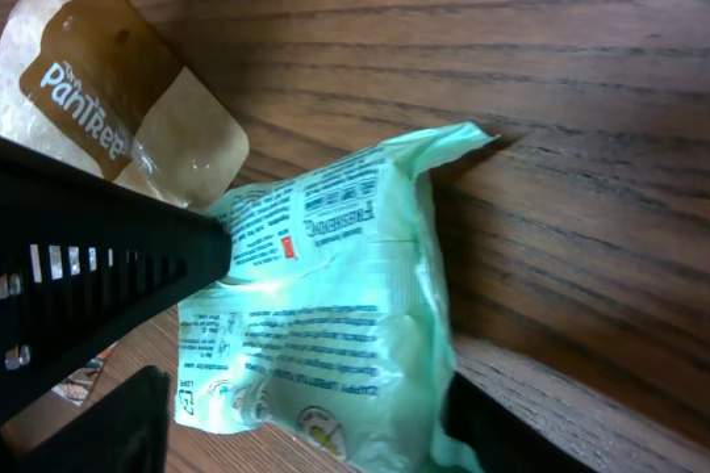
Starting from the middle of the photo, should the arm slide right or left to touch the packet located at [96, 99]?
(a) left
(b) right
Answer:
(a)
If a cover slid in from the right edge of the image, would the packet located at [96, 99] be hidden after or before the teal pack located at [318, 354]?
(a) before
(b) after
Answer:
(b)
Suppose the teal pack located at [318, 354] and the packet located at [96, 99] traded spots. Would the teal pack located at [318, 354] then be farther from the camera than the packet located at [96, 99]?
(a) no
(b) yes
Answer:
(b)
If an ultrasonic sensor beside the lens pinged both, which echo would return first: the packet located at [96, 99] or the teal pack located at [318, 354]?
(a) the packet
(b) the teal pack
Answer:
(b)
